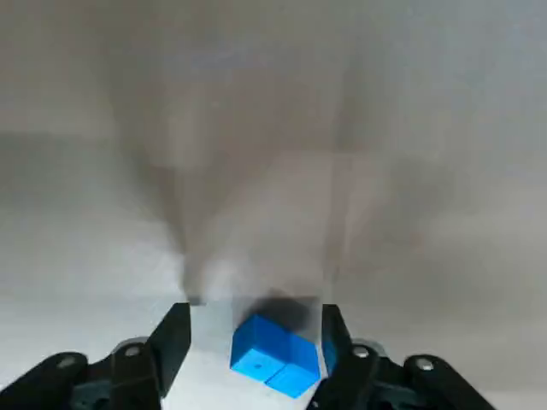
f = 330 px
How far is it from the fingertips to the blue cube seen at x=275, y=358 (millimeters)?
roughly 20 mm
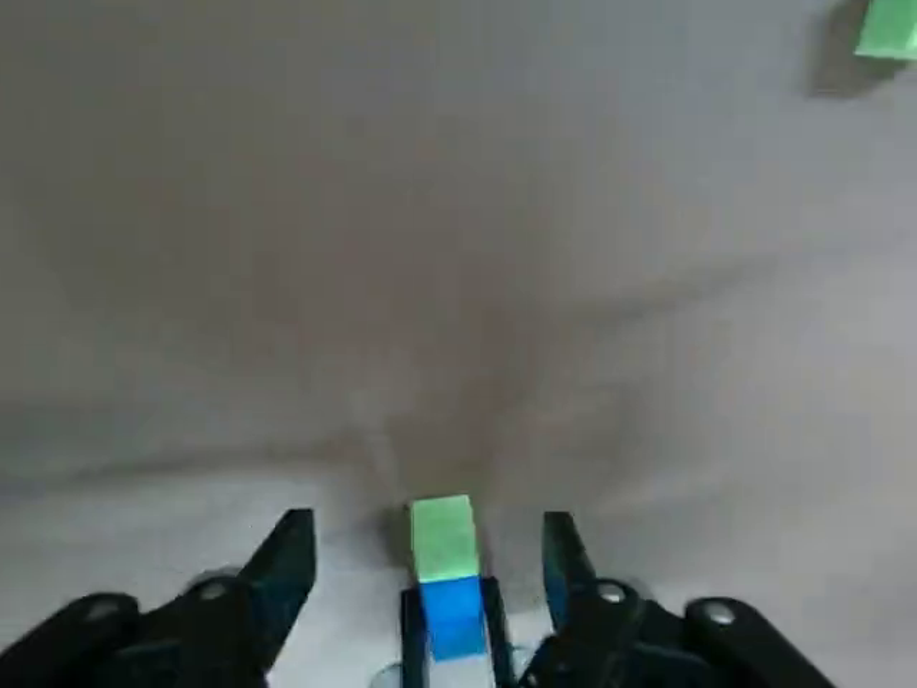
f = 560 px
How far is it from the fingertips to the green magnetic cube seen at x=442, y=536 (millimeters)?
roughly 28 mm
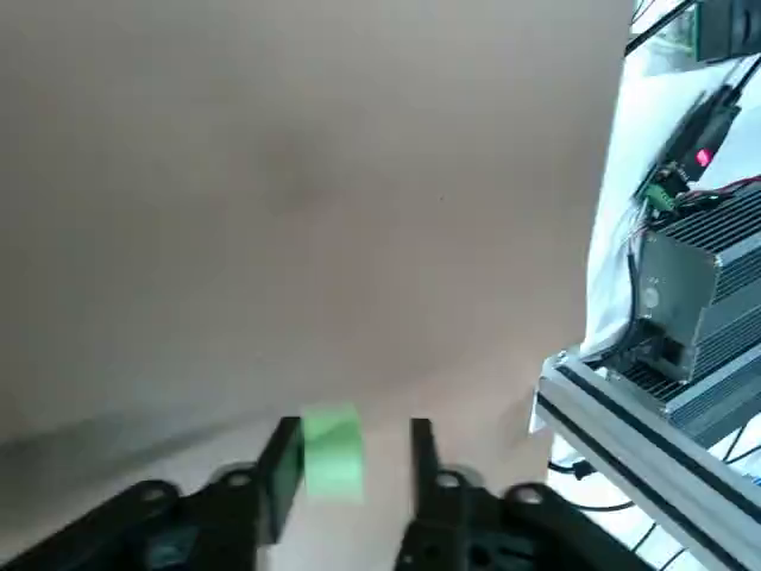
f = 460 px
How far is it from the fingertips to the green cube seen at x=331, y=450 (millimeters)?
roughly 10 mm
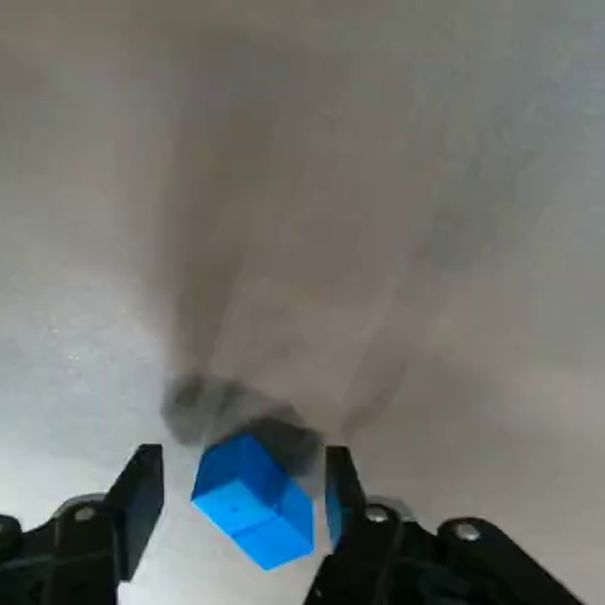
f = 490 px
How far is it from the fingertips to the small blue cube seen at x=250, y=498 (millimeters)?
roughly 15 mm
